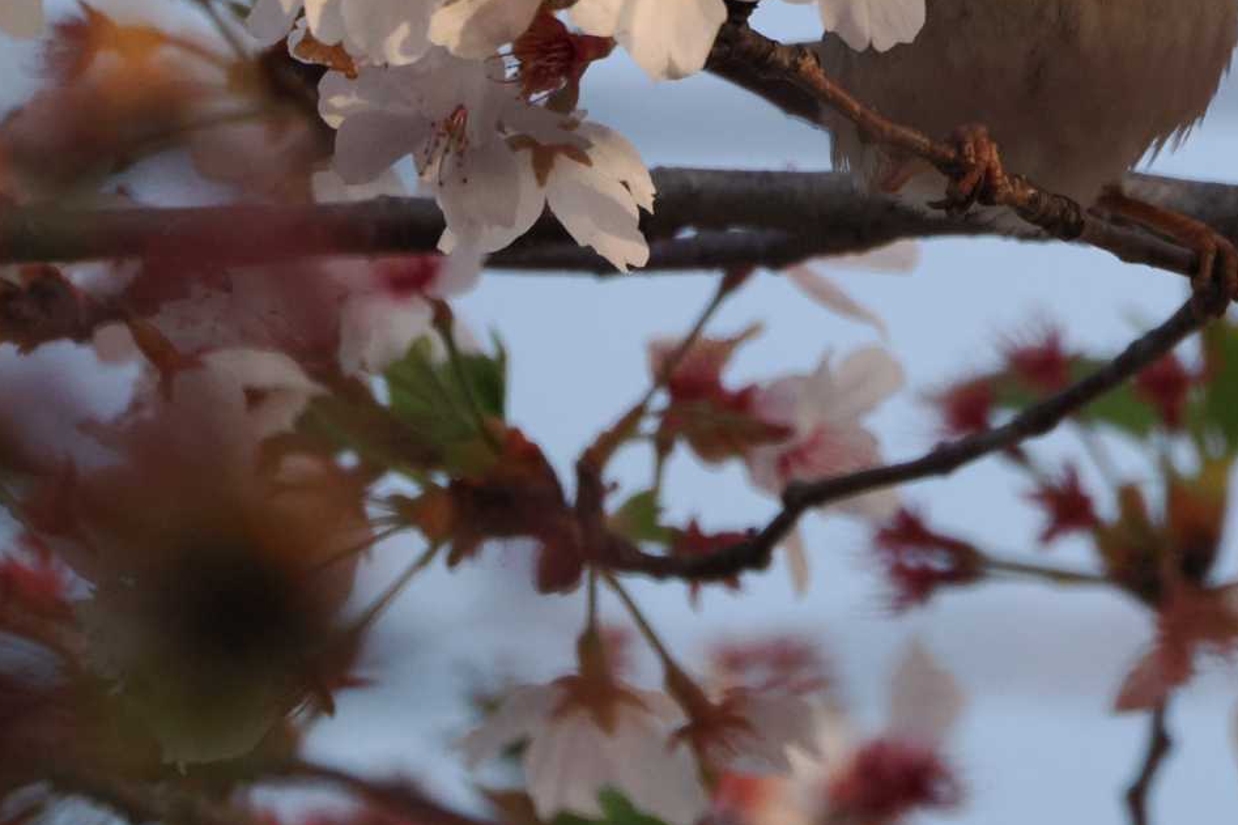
Figure out the length of the cherry blossom @ (489,154). Use mm. No need to be exact. Tell me briefly.
End to end, the cherry blossom @ (489,154) spans about 41 millimeters.
What distance separates the cherry blossom @ (489,154) from the camera (mm)? No need to be exact. Tell me briefly.
Seen from the camera, the cherry blossom @ (489,154) lies at a depth of 464 millimeters.
